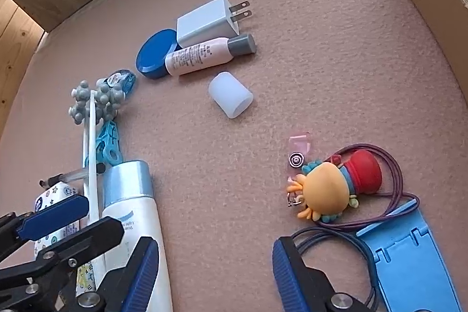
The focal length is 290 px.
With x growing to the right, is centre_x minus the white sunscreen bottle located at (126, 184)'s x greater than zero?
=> yes
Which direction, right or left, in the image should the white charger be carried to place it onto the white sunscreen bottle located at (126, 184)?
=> left
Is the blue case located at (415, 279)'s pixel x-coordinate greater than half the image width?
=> yes
